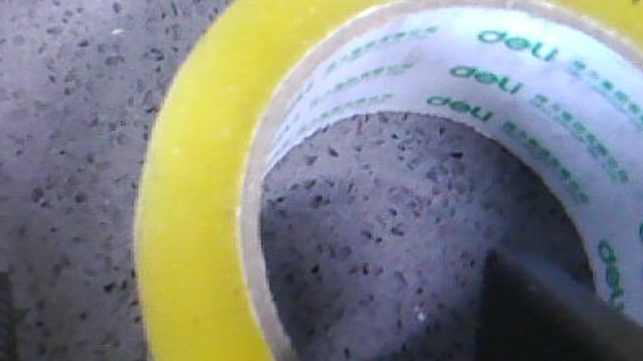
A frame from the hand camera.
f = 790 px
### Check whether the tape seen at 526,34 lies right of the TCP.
yes

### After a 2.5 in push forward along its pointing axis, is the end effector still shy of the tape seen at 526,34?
no

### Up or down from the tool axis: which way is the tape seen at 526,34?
up

